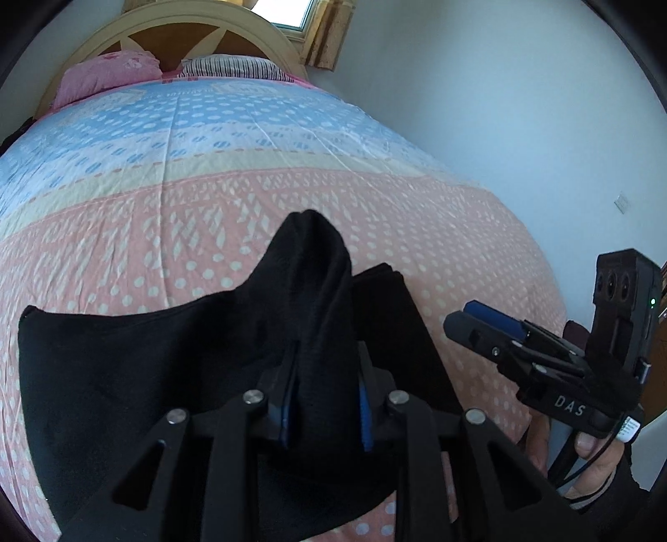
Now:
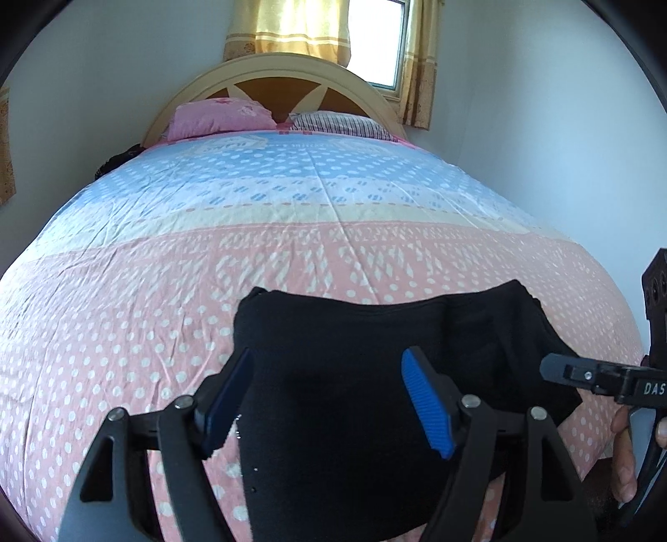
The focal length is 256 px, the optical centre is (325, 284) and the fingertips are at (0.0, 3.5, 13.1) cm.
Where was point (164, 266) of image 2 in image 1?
[3, 277]
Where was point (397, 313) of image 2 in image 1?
[138, 328]
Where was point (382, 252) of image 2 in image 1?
[196, 217]
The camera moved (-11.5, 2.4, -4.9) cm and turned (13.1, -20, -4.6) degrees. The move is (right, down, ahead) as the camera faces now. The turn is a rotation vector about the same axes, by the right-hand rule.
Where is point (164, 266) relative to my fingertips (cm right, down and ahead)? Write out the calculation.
Same point in image 1: (3, 277)
Lens distortion: too large to triangulate
Depth ≈ 26.8 cm
Right of the camera ≈ -19.6 cm
Down from the camera ≈ -2.2 cm
Offset = (right, down, depth) - fingertips = (-19.6, -2.2, 26.8) - (0.0, 3.5, 13.1) = (-19.6, -5.7, 13.7) cm
Would closing now pinch that exact spot? no
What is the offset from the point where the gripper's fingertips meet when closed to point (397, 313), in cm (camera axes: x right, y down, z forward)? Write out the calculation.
Same point in image 1: (138, 328)
Lens distortion: too large to triangulate
Depth ≈ 19.1 cm
Right of the camera ≈ 5.6 cm
Down from the camera ≈ 2.3 cm
Offset = (right, down, depth) - fingertips = (5.6, 2.3, 19.1) - (0.0, 3.5, 13.1) = (5.6, -1.2, 6.0) cm
Would closing now pinch that exact spot? no
